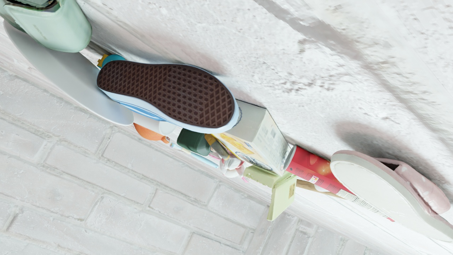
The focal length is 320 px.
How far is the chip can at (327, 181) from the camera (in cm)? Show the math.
Edges: (284, 164), (392, 220)
True size across the view ≈ 21.9 cm
Apparent size = √((392 - 284)² + (220 - 164)²) = 122 px
Distance from the camera = focal length × true size / apparent size = 320 × 21.9 / 122 = 57.4 cm
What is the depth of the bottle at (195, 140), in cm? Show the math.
Edges: (177, 137), (210, 151)
True size across the view ≈ 10.4 cm
Apparent size = √((210 - 177)² + (151 - 137)²) = 36 px
Distance from the camera = focal length × true size / apparent size = 320 × 10.4 / 36 = 92.4 cm
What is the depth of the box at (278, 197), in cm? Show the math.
Edges: (269, 171), (269, 220)
True size across the view ≈ 10.6 cm
Apparent size = 220 - 171 = 49 px
Distance from the camera = focal length × true size / apparent size = 320 × 10.6 / 49 = 69.2 cm
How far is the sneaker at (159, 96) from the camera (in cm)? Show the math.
Edges: (101, 68), (239, 115)
True size across the view ≈ 22.2 cm
Apparent size = √((239 - 101)² + (115 - 68)²) = 146 px
Distance from the camera = focal length × true size / apparent size = 320 × 22.2 / 146 = 48.7 cm
